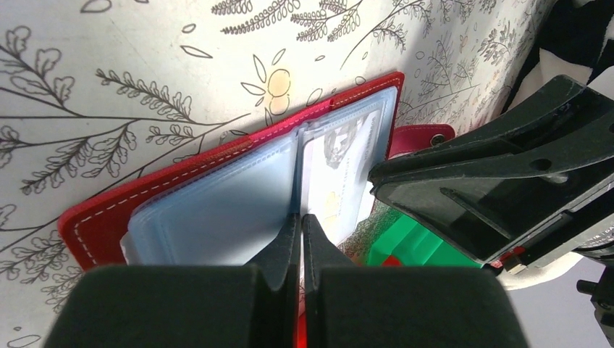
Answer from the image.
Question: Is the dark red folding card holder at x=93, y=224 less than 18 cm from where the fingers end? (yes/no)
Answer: yes

